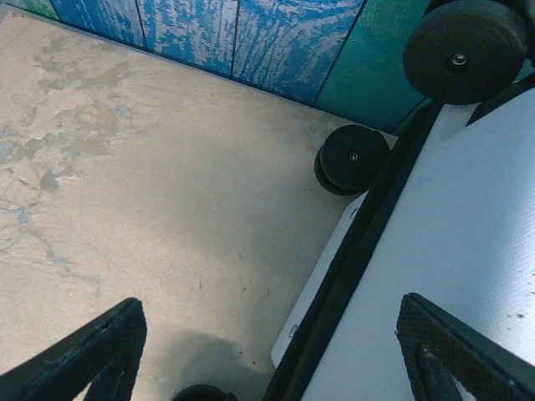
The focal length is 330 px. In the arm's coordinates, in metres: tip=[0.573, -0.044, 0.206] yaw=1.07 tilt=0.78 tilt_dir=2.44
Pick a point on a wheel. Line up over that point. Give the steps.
Wheel: pixel (352, 156)
Going straight down, the gripper lands at: (229, 304)
Gap right in the image ≈ 0.103 m
Gap up in the image ≈ 0.127 m
Image right, in the arm's axes = (cos(yaw), sin(yaw)) = (cos(1.07), sin(1.07)) = (0.480, 0.877)
Image up, in the arm's axes = (-sin(yaw), cos(yaw)) = (-0.877, 0.480)
Move = gap right × image right + gap up × image up = 0.103 × (0.480, 0.877) + 0.127 × (-0.877, 0.480) = (-0.062, 0.151) m
New position = tip + move = (0.573, -0.044) + (-0.062, 0.151) = (0.511, 0.107) m
Length of the move = √((-0.062)² + 0.151²) = 0.163 m
Lined up to begin with (within 0.02 m)? 0.163 ≥ 0.02, so no
